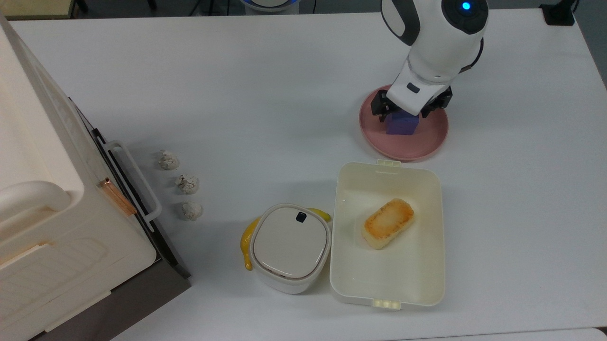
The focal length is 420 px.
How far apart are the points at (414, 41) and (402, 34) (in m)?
0.021
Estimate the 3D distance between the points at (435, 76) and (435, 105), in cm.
19.8
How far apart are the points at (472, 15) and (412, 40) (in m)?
0.100
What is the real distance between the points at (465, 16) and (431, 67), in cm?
9.8
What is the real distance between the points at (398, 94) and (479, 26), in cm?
16.5
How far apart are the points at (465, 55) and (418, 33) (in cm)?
7.7
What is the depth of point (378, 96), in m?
0.821
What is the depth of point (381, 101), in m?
0.807
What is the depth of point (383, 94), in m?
0.809
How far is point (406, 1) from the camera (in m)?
0.630
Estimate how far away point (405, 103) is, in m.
0.703
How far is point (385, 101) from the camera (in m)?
0.804
